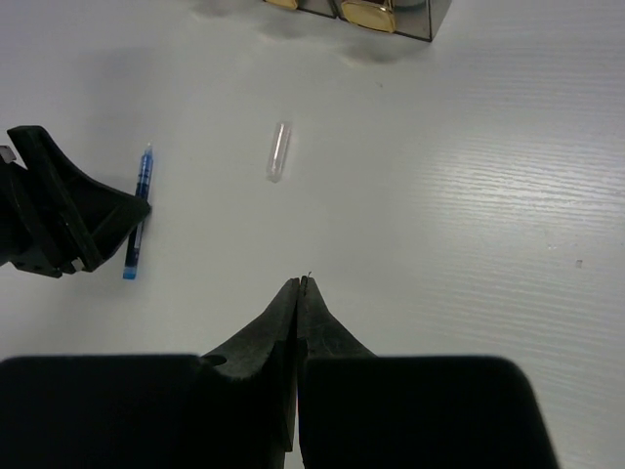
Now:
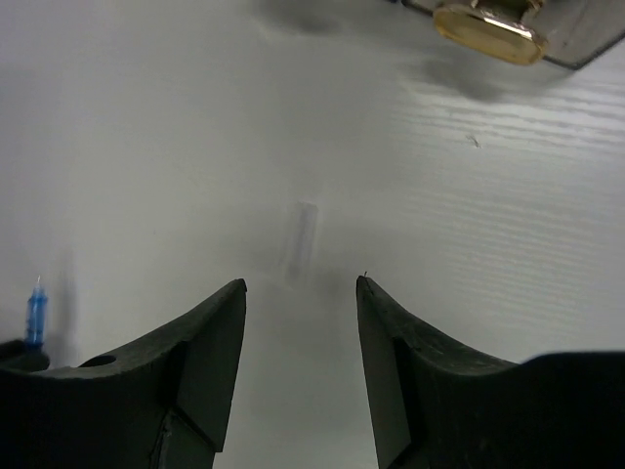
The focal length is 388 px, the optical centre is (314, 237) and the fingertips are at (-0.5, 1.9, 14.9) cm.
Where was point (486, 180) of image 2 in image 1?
[389, 106]
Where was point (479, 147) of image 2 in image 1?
[384, 88]
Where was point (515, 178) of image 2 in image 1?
[405, 103]
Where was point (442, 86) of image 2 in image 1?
[361, 58]
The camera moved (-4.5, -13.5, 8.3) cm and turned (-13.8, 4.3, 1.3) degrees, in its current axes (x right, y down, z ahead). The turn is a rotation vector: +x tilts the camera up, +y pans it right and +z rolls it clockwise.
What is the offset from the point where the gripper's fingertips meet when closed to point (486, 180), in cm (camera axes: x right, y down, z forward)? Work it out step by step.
Same point in image 1: (389, 106)
Lens distortion: small
Corrected for the turn = (389, 106) rotated by (13.8, -4.3, -1.3) degrees = (362, -9)
Disparity in y = -9 - 180 = -189 px
Pixels from centre = -9 - 237 = -246 px
Depth = (focal length * move down - pixels from centre * move ahead) / disparity = (388 * (-13.5) - (-246) * 8.3) / (-189) = (-5238 - (-2041.8)) / (-189) = -3196.2 / (-189) = 16.9 cm
Right of the camera = (x - centre x) * depth / focal length = (486 - 314) * 16.9 / 388 = 7.5 cm
Down from the camera = (y - centre y) * depth / focal length = (180 - 237) * 16.9 / 388 = -2.5 cm
From the fingertips = (right, down, depth) - fingertips = (7.5, -2.5, 16.9) - (-0.5, 1.9, 14.9) = (8.0, -4.4, 2.0) cm
Between the fingers? no
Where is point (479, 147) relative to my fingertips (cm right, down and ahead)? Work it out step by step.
Same point in image 1: (384, 88)
Lens distortion: small
Corrected for the turn = (384, 88) rotated by (13.8, -4.3, -1.3) degrees = (357, -32)
Disparity in y = -32 - 147 = -179 px
Pixels from centre = -32 - 237 = -269 px
Depth = (focal length * move down - pixels from centre * move ahead) / disparity = (388 * (-13.5) - (-269) * 8.3) / (-179) = (-5238 - (-2232.7)) / (-179) = -3005.3 / (-179) = 16.8 cm
Right of the camera ≈ 7.3 cm
Down from the camera ≈ -3.9 cm
From the fingertips = (right, down, depth) - fingertips = (7.3, -3.9, 16.8) - (-0.5, 1.9, 14.9) = (7.8, -5.8, 1.9) cm
Between the fingers? no
